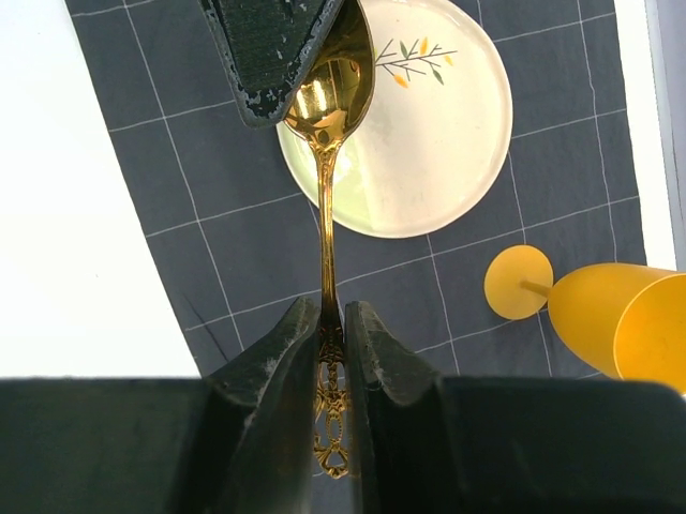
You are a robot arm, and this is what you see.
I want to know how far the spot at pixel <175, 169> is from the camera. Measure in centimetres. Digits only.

34.7

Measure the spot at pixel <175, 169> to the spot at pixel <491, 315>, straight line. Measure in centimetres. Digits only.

32.0

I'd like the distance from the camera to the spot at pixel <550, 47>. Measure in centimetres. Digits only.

38.4

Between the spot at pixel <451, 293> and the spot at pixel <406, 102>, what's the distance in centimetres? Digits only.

18.1

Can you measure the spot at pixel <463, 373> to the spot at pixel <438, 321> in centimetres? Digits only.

6.1

